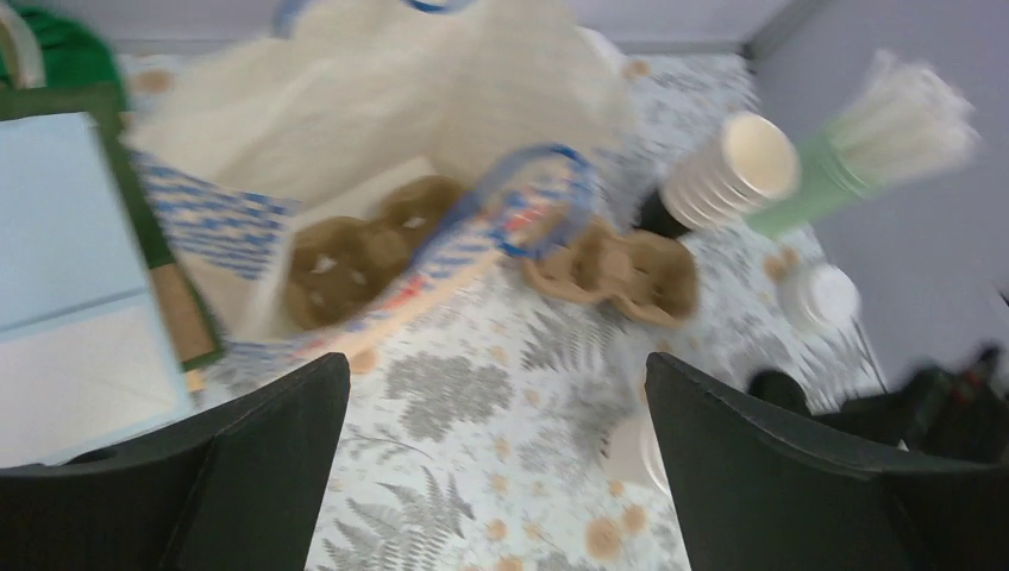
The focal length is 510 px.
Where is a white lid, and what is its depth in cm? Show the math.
Location: (832, 290)
Endpoints: (832, 265), (832, 324)
Apparent size = 324 − 265 = 59 px
True size ≈ 8.0 cm
Depth = focal length × true size ÷ apparent size = 510 × 8.0 ÷ 59 = 69.2 cm
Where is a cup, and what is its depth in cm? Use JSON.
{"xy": [628, 446], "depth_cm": 47.7}
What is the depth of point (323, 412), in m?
0.127
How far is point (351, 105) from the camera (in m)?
0.389
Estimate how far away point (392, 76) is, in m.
0.393
